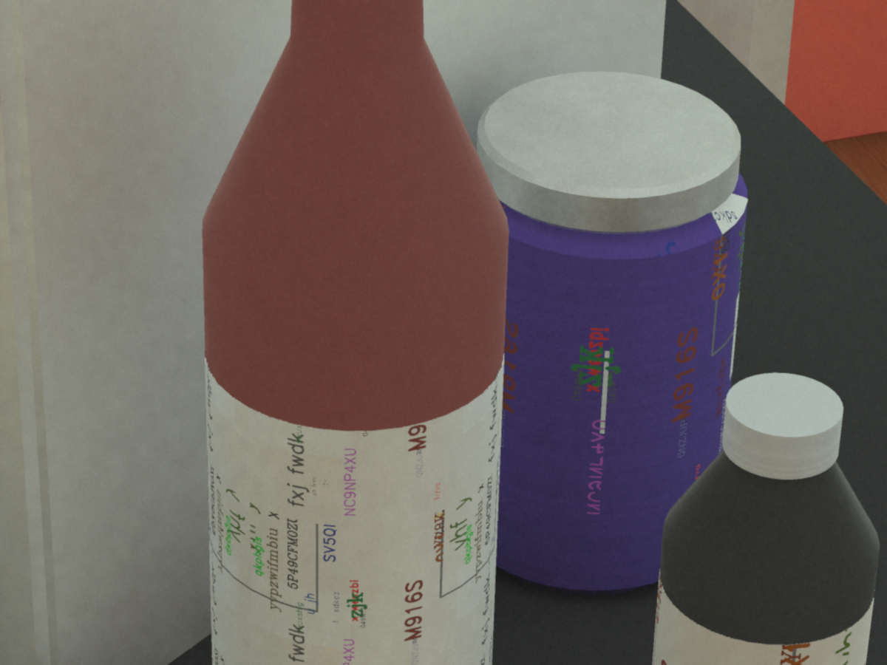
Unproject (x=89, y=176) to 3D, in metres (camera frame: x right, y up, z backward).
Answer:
(-0.093, 0.041, -0.763)

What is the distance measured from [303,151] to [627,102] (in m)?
0.207

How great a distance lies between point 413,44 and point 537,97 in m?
0.191

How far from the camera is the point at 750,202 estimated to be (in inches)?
44.08

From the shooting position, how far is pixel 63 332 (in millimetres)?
776

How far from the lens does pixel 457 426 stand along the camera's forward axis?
72.3 cm

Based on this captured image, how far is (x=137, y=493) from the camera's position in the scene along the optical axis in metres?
0.829

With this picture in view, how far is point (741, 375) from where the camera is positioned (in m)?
1.015

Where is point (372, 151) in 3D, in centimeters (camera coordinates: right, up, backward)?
(-1.7, 4.2, -68.7)

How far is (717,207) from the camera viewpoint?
84.8 cm

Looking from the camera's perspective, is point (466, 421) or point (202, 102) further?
point (202, 102)

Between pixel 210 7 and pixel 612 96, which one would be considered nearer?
pixel 210 7

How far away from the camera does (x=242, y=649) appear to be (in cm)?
76.2

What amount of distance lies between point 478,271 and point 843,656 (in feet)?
0.495

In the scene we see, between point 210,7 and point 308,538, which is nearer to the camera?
point 308,538

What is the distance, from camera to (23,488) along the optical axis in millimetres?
793

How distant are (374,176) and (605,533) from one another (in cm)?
23.1
